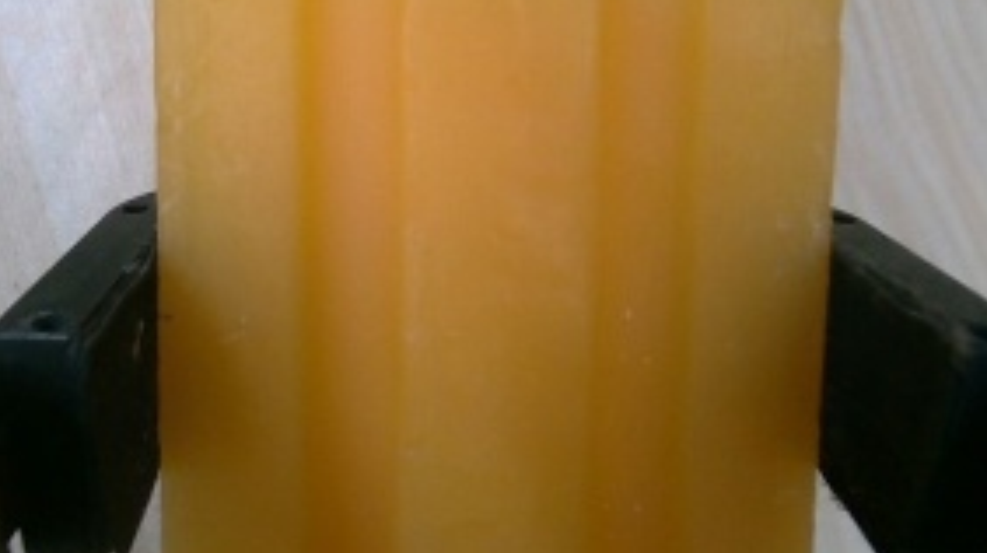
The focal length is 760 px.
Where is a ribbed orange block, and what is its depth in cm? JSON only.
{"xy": [498, 36], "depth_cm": 6.9}
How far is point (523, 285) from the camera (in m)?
0.071
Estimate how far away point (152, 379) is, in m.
0.076
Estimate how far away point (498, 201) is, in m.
0.070
